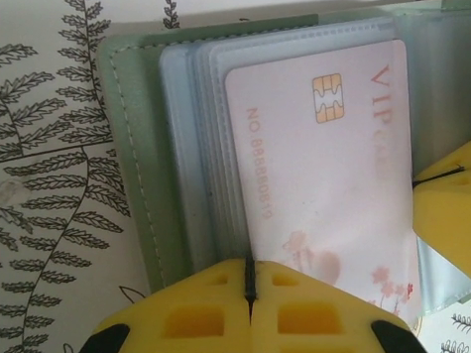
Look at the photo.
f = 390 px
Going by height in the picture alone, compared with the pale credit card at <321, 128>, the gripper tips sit lower.
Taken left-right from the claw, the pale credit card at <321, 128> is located 1.8 cm to the right.
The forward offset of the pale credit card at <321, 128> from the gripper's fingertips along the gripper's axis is 1.8 cm.
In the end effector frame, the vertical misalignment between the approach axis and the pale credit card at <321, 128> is 3.2 cm up.
